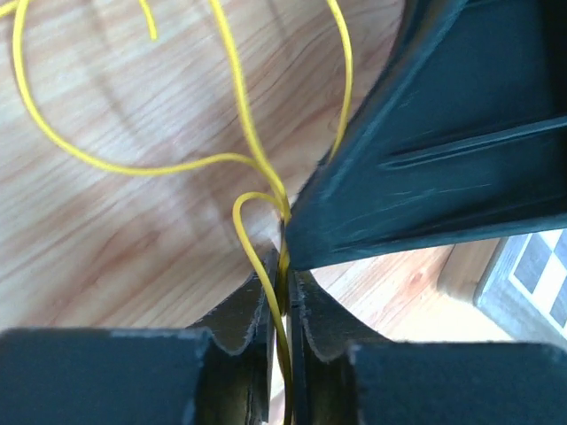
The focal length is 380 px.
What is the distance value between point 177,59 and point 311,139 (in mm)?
59

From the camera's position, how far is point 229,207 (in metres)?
0.141

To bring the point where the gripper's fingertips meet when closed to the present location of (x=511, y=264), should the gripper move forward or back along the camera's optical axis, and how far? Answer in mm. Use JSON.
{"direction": "forward", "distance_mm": 56}

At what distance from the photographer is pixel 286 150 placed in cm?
15.0

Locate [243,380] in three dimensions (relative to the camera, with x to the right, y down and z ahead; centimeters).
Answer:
(-0.5, 2.0, 4.6)

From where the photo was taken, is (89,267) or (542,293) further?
(542,293)

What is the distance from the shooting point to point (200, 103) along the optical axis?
0.424ft

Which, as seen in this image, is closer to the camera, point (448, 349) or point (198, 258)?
point (448, 349)

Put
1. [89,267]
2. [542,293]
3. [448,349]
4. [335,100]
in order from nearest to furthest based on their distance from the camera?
[448,349], [89,267], [335,100], [542,293]

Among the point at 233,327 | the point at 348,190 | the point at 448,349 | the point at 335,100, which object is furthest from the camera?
the point at 335,100

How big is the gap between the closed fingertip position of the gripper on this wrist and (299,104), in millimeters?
61

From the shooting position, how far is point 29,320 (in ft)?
0.371

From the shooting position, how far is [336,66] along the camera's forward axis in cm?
15.5

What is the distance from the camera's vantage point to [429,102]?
3.66 inches

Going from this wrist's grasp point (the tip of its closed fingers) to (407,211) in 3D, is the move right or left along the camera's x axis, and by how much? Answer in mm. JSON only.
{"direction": "right", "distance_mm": 33}

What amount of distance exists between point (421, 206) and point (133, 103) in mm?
90

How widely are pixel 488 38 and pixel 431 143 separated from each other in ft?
0.089

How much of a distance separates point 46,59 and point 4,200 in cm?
4.1

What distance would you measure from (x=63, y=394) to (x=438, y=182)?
3.55 inches

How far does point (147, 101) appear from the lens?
0.395ft

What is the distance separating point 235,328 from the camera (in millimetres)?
78

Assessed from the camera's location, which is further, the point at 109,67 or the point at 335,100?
the point at 335,100

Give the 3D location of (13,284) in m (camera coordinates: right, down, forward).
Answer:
(-0.078, 0.021, 0.110)

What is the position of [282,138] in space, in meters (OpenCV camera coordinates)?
(0.000, -0.028, 0.148)

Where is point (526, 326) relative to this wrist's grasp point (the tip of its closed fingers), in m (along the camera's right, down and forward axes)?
(0.148, 0.050, 0.080)

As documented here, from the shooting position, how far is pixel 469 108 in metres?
0.092

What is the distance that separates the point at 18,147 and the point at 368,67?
0.132m
